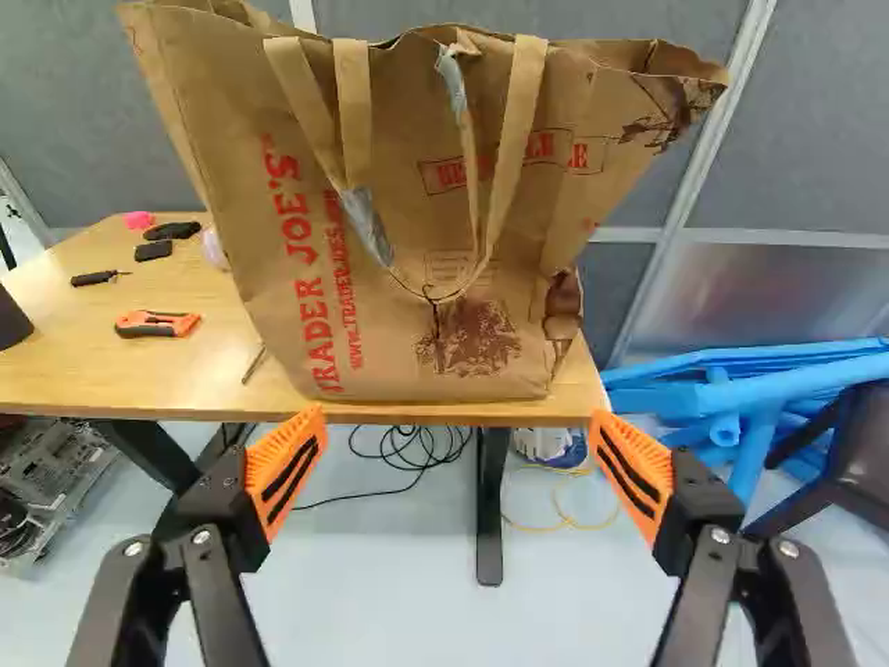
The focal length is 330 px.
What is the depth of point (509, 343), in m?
0.361
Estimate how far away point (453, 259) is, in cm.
31.9
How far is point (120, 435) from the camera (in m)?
0.722
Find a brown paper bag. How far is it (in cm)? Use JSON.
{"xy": [431, 264], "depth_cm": 31.9}
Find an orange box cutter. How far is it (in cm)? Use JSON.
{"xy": [157, 324], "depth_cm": 45.9}
